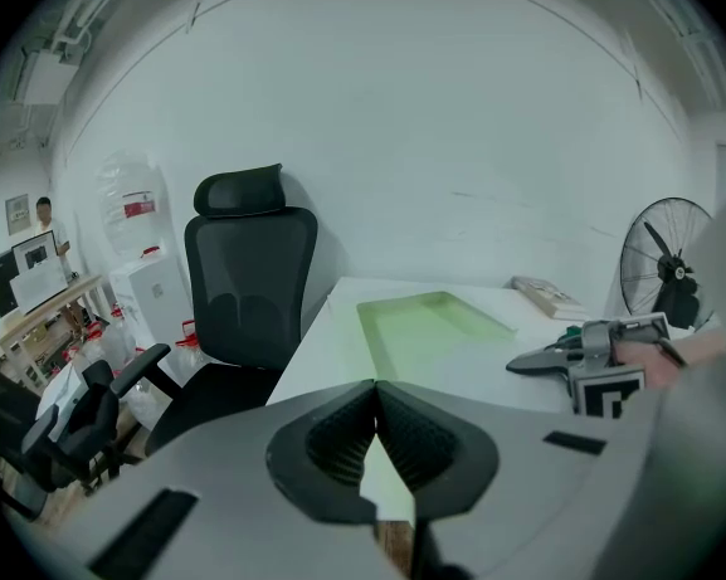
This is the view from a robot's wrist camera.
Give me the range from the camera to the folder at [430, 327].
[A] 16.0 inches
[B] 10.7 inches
A
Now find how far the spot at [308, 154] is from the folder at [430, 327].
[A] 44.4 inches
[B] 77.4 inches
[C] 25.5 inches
C
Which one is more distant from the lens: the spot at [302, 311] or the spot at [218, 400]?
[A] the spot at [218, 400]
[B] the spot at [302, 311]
B
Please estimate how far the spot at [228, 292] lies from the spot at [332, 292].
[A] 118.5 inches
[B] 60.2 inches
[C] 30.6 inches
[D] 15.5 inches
D
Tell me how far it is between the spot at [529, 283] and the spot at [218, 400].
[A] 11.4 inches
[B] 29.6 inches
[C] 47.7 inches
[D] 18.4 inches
C
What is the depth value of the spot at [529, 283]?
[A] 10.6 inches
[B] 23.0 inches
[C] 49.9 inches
B
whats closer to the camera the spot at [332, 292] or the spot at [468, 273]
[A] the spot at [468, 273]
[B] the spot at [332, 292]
B
